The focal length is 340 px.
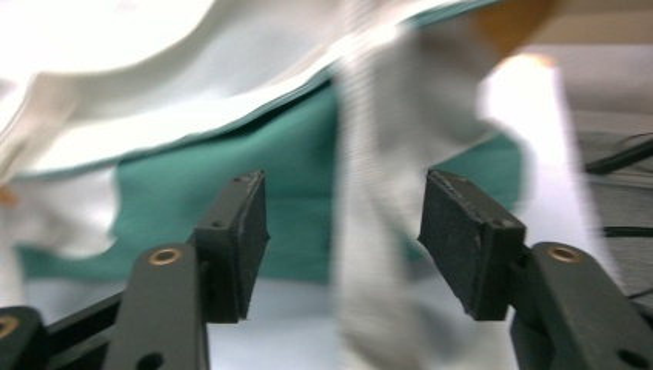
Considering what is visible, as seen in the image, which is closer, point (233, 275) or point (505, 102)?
point (233, 275)

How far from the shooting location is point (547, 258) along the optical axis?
0.065 m

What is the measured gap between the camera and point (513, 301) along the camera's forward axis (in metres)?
0.071

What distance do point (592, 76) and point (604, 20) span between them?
27.32 inches

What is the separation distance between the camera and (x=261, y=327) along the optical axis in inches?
6.22

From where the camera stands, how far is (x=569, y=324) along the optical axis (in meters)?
0.051

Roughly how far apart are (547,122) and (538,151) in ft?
0.147

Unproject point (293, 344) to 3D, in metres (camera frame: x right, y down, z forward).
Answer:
(-0.014, 0.071, 0.149)

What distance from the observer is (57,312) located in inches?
7.10

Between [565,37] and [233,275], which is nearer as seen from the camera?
[233,275]

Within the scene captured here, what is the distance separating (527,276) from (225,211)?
6.5cm

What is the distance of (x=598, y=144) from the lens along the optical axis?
130.8 cm

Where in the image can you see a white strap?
(373, 232)

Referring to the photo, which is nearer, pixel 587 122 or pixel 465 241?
pixel 465 241

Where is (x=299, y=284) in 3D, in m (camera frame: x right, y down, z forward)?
(-0.013, 0.051, 0.173)

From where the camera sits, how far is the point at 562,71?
1.811m

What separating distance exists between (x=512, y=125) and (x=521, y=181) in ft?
0.384

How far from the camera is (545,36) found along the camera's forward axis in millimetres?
1253
